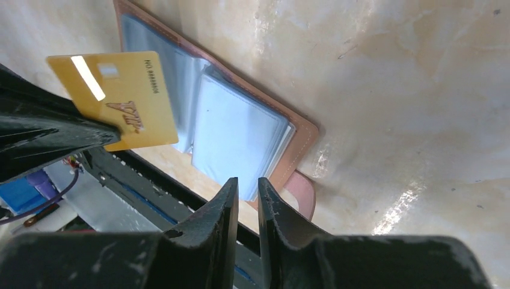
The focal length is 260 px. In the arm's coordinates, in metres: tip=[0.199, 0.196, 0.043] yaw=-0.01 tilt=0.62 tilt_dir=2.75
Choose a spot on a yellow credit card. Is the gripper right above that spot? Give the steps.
Yellow credit card: at (112, 81)
Where the gripper would land: (267, 161)
Error right in the picture: about -0.087 m
Error up in the picture: about 0.045 m
Picture right, in the arm's axes = (cos(yaw), sin(yaw)) = (cos(-0.01), sin(-0.01)) = (1.000, -0.010)
Picture up, in the arm's axes = (-sin(yaw), cos(yaw)) = (0.010, 1.000)
Move = error right * picture right + error up * picture up = -0.087 * (1.000, -0.010) + 0.045 * (0.010, 1.000) = (-0.087, 0.046) m
Target = tip + move = (0.199, 0.196) + (-0.087, 0.046) = (0.112, 0.242) m
Length of the move = sqrt((-0.087)^2 + 0.046^2) = 0.098 m
Lined up (within 0.02 m)? 0.098 >= 0.02, so no
